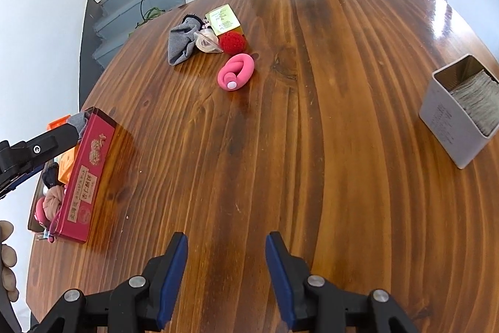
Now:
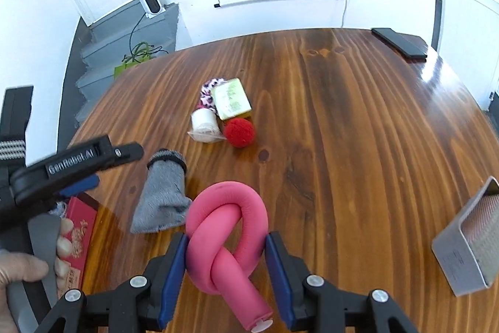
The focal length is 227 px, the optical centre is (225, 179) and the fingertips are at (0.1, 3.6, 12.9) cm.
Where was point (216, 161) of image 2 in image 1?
[215, 68]
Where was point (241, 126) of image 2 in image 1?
[232, 36]
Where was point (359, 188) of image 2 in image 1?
[338, 68]
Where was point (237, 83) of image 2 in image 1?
[227, 7]
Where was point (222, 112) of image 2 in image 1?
[217, 29]
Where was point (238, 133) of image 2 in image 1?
[230, 41]
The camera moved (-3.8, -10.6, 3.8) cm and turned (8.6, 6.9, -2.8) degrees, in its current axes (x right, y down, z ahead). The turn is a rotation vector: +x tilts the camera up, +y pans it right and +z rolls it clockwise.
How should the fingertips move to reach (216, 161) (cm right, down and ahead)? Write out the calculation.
Same point in image 1: (215, 68)
Lens distortion: too large to triangulate
Depth by eye: about 31.8 cm
Right of the camera = (x - centre x) * depth / focal length = (216 - 225) * 31.8 / 227 = -1.3 cm
Down from the camera = (y - centre y) * depth / focal length = (161 - 179) * 31.8 / 227 = -2.5 cm
From the fingertips = (right, down, depth) - fingertips = (-1.3, -2.5, 31.8) - (0.1, 3.6, 12.9) = (-1.4, -6.1, 18.9) cm
If I closed now, would that point be between the fingertips? no
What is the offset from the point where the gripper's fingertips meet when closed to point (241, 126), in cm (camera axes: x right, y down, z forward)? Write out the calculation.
Same point in image 1: (232, 36)
Lens distortion: too large to triangulate
Depth by eye: about 29.4 cm
Right of the camera: about 2.2 cm
Down from the camera: about -7.0 cm
From the fingertips = (right, down, depth) - fingertips = (2.2, -7.0, 29.4) - (0.1, 3.6, 12.9) = (2.1, -10.6, 16.5) cm
If I closed now, would that point be between the fingertips? no
